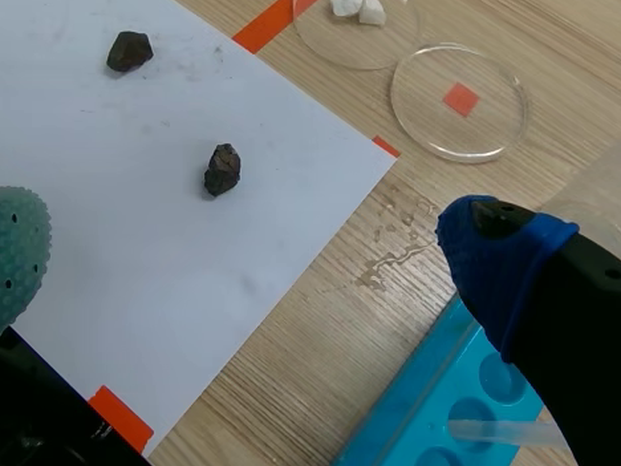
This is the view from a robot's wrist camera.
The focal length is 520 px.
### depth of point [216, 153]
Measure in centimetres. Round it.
Measured from the camera, point [216, 153] is 28 cm away.

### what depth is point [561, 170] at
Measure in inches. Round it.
The camera sees point [561, 170] at a depth of 13 in.

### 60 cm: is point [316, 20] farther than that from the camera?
No

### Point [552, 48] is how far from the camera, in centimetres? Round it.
The distance between the lens and point [552, 48] is 36 cm.

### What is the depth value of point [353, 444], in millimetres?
The distance between the lens and point [353, 444] is 245 mm.

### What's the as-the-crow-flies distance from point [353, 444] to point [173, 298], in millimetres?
A straight line from point [353, 444] to point [173, 298] would be 113 mm long.

